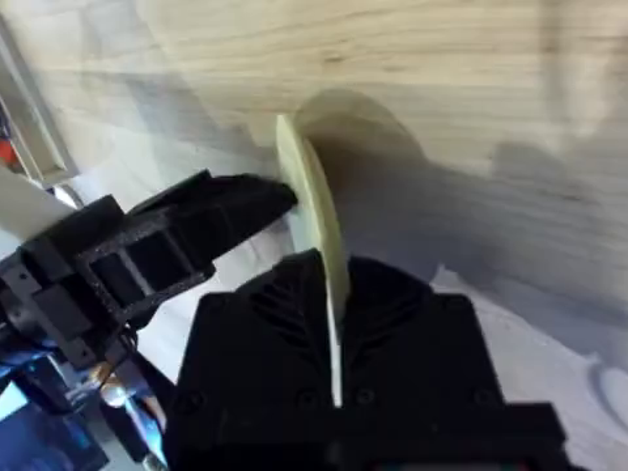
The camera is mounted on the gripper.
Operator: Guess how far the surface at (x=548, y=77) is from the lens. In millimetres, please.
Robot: 138 mm or so.
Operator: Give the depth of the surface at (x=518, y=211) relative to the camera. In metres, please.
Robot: The surface at (x=518, y=211) sits about 0.167 m away.
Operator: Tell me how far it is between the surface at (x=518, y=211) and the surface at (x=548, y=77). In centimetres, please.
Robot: Close to 4.8 cm.
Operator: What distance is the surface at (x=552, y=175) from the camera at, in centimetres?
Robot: Depth: 15.1 cm.
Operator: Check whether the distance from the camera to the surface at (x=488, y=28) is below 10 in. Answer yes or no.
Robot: Yes
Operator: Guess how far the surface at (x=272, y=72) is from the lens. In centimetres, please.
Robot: 22.8 cm, roughly.
